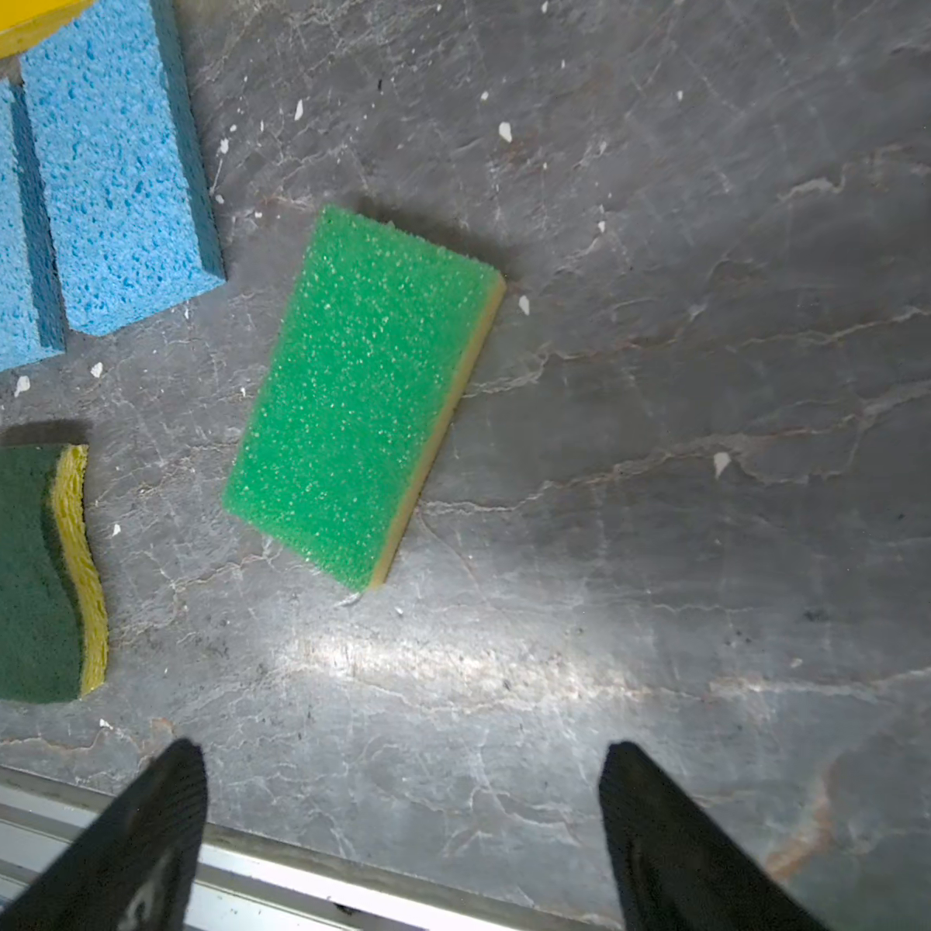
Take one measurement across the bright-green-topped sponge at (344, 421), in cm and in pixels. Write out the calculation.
Real size ~ 11.2 cm
Opposite edges: (292, 550), (419, 238)
Apparent size = sqrt((419 - 292)**2 + (550 - 238)**2) = 337 px
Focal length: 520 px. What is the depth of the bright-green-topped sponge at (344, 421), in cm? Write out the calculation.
Distance from the camera = focal length * real size / apparent size = 520 * 11.2 / 337 = 17.3 cm
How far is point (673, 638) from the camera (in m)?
0.170
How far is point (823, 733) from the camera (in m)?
0.157
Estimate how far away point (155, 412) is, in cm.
23.9
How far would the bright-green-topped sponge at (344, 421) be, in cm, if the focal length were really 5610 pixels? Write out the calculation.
Distance from the camera = focal length * real size / apparent size = 5610 * 11.2 / 337 = 186.4 cm
